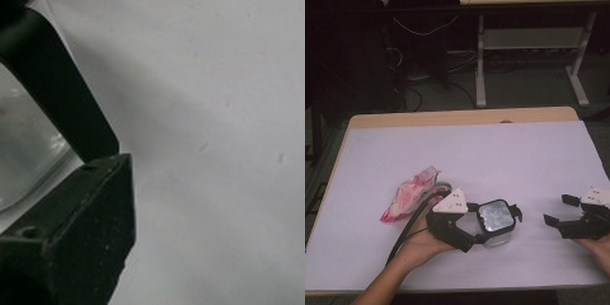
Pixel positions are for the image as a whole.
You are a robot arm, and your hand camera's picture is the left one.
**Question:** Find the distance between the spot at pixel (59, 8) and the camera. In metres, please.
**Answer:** 0.30

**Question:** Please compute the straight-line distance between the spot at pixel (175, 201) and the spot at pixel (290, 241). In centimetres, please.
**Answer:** 5

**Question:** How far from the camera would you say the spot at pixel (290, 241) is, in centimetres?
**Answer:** 14

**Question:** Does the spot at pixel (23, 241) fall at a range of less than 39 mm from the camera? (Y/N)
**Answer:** N.

